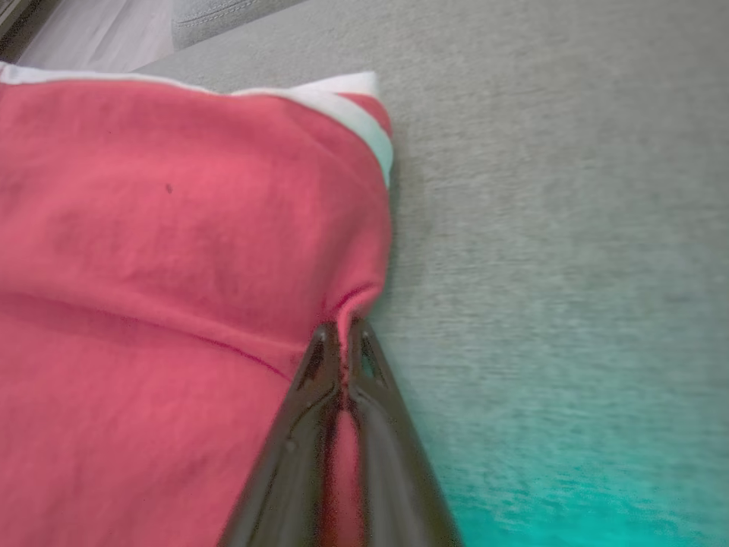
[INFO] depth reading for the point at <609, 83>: 123 mm
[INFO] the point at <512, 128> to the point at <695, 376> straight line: 84 mm
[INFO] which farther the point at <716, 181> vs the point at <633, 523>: The point at <716, 181>
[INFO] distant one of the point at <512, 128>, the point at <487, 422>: The point at <512, 128>
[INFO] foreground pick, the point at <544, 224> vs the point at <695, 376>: The point at <695, 376>
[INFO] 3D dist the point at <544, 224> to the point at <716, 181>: 41 mm
